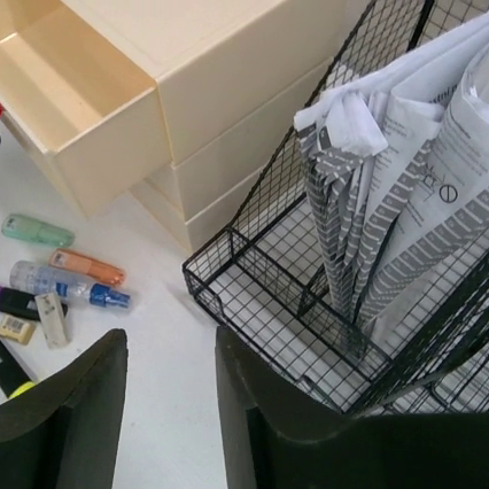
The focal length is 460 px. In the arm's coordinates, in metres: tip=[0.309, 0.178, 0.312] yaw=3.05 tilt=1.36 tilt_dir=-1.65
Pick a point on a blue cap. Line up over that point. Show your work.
Blue cap: pixel (105, 297)
Going straight down, the gripper lands at: (208, 452)
Offset right in the picture ≈ -0.099 m
Offset up in the picture ≈ 0.144 m
Picture right, in the arm's axes = (cos(yaw), sin(yaw)) = (cos(3.05), sin(3.05)) = (-0.996, 0.091)
Picture up, in the arm's axes = (-sin(yaw), cos(yaw)) = (-0.091, -0.996)
Move = offset right * picture right + offset up * picture up = -0.099 * (-0.996, 0.091) + 0.144 * (-0.091, -0.996) = (0.086, -0.152) m
New position = tip + move = (0.309, 0.178) + (0.086, -0.152) = (0.395, 0.026) m
Distance to move = sqrt(0.086^2 + (-0.152)^2) = 0.175 m
Lined up before moving (within 0.02 m)? 0.175 >= 0.02, so no
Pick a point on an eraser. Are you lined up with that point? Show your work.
Eraser: pixel (17, 330)
Going straight down, the gripper lands at: (208, 452)
Offset right in the picture ≈ -0.189 m
Offset up in the picture ≈ 0.117 m
Picture right, in the arm's axes = (cos(yaw), sin(yaw)) = (cos(3.05), sin(3.05)) = (-0.996, 0.091)
Picture up, in the arm's axes = (-sin(yaw), cos(yaw)) = (-0.091, -0.996)
Move = offset right * picture right + offset up * picture up = -0.189 * (-0.996, 0.091) + 0.117 * (-0.091, -0.996) = (0.178, -0.134) m
New position = tip + move = (0.309, 0.178) + (0.178, -0.134) = (0.487, 0.044) m
Distance to move = sqrt(0.178^2 + (-0.134)^2) = 0.223 m
Lined up (within 0.02 m)? 0.223 >= 0.02, so no
